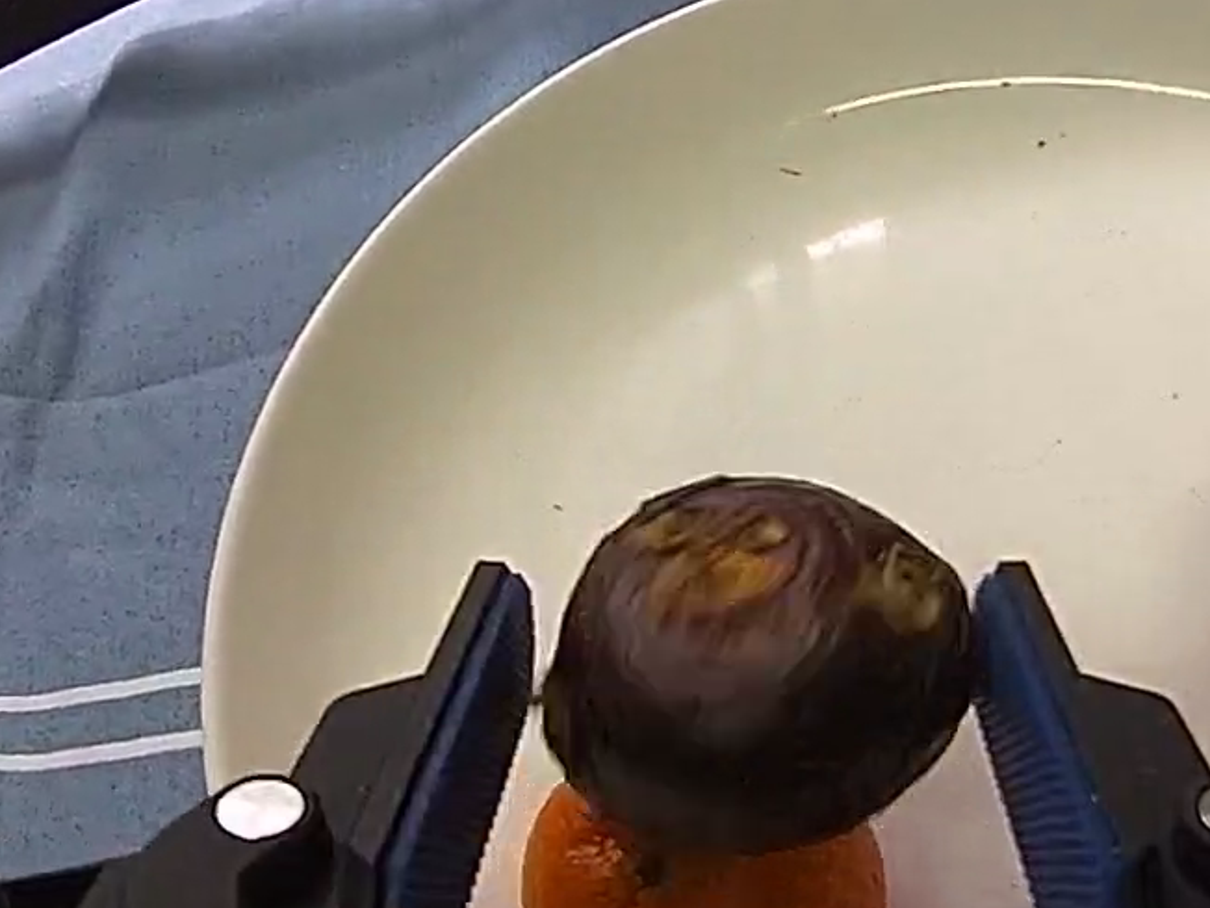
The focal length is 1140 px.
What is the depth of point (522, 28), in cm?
30.4
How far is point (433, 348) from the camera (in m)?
0.201
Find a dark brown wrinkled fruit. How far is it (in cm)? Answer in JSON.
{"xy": [759, 669], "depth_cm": 9.7}
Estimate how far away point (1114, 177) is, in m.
0.221
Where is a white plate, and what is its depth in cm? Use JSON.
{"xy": [986, 242], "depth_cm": 21.8}
